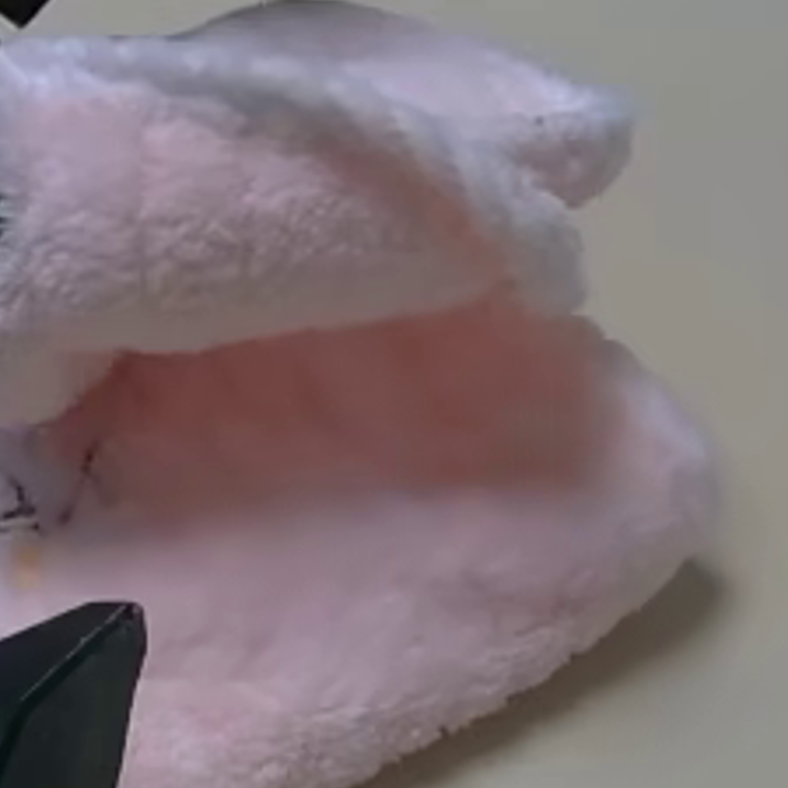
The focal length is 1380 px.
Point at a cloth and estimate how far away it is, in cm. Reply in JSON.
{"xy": [271, 383], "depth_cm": 23.8}
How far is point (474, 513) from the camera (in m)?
0.230
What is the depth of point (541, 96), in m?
0.218
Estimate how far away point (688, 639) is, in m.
0.241
